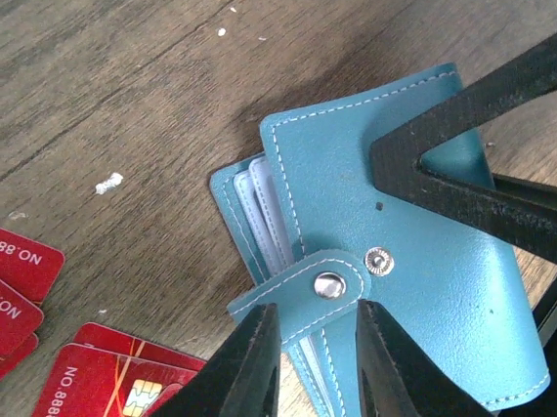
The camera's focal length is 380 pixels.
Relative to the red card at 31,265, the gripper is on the right.
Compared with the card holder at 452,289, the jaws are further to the left in the image.
